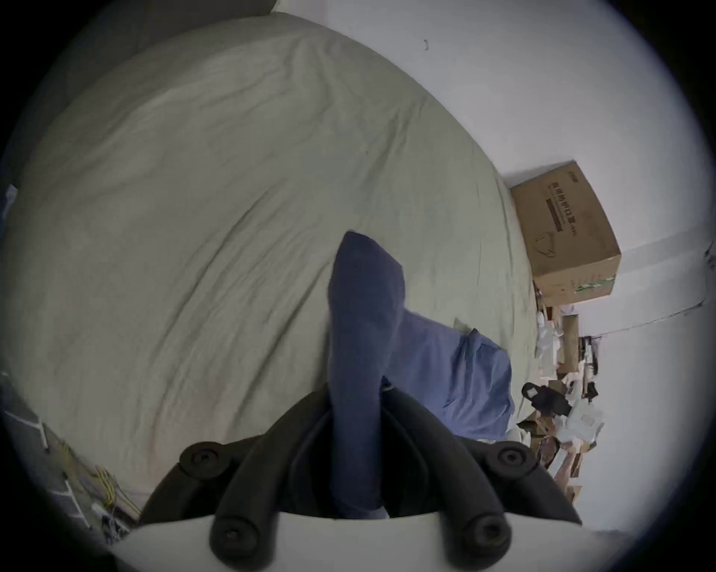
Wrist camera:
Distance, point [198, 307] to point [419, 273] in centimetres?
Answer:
21.9 centimetres.
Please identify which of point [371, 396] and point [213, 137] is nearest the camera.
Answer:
Point [371, 396].
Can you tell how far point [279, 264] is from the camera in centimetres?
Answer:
17.1 centimetres.
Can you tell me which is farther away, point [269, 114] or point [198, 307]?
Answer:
Point [269, 114].
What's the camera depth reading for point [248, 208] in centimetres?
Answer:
16.8 centimetres.
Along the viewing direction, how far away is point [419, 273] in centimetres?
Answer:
23.2 centimetres.
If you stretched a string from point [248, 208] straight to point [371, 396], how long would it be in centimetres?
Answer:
18.0 centimetres.
